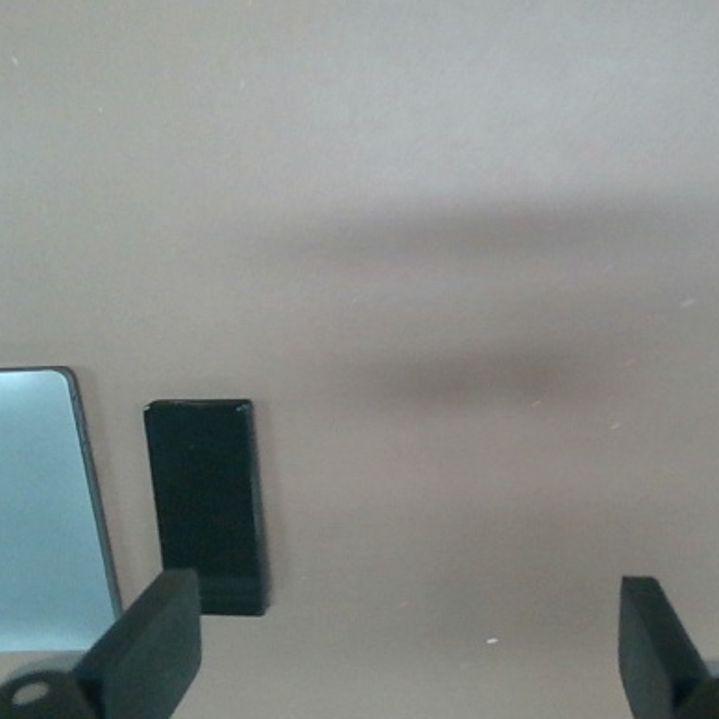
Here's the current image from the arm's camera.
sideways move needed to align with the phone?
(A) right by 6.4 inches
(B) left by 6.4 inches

B

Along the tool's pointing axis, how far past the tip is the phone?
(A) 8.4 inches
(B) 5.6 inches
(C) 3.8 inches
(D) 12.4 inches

D

